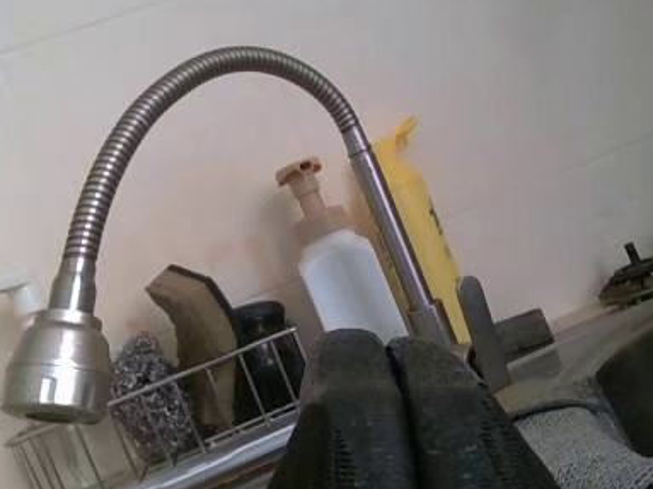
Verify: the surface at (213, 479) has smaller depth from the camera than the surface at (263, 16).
Yep.
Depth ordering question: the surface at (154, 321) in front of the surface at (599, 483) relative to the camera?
Nope.
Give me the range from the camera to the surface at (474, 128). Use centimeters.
55
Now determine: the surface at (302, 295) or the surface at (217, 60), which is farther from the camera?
surface at (302, 295)
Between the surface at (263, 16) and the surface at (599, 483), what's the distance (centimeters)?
42
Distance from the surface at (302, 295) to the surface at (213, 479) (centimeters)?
14
